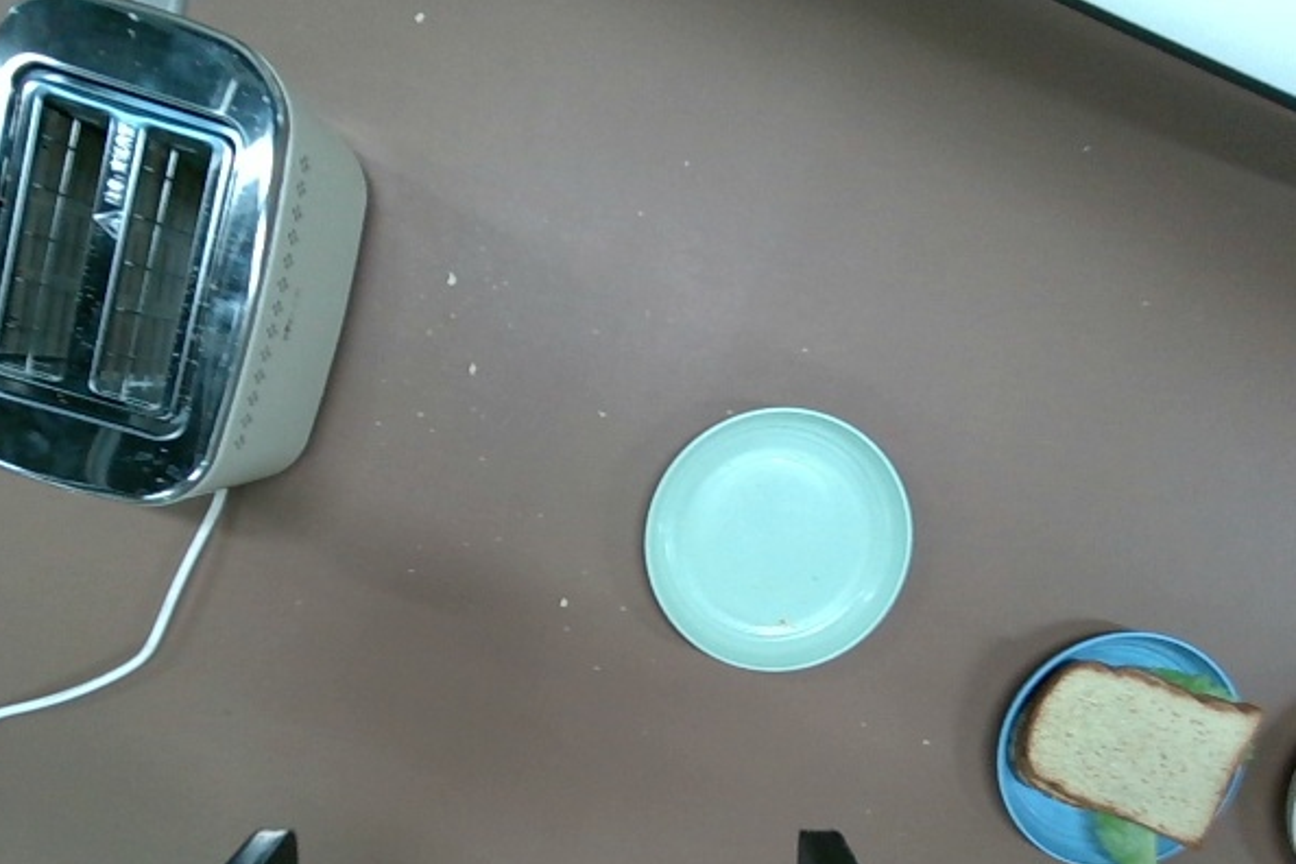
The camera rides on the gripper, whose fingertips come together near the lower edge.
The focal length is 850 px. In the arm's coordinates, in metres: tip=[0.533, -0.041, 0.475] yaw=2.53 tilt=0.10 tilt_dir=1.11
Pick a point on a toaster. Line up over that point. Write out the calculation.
Toaster: pixel (158, 225)
Where the gripper would land: (582, 495)
Error right in the picture ≈ -0.216 m
Error up in the picture ≈ 0.170 m
Picture right, in the arm's axes = (cos(yaw), sin(yaw)) = (cos(2.53), sin(2.53)) = (-0.819, 0.574)
Picture up, in the arm's axes = (-sin(yaw), cos(yaw)) = (-0.574, -0.819)
Move = error right × picture right + error up × picture up = -0.216 × (-0.819, 0.574) + 0.170 × (-0.574, -0.819) = (0.079, -0.263) m
Goal = tip + move = (0.533, -0.041) + (0.079, -0.263) = (0.612, -0.304) m
Distance to move = √(0.079² + (-0.263)²) = 0.275 m
Already lined up (within 0.02 m)? 0.275 ≥ 0.02, so no
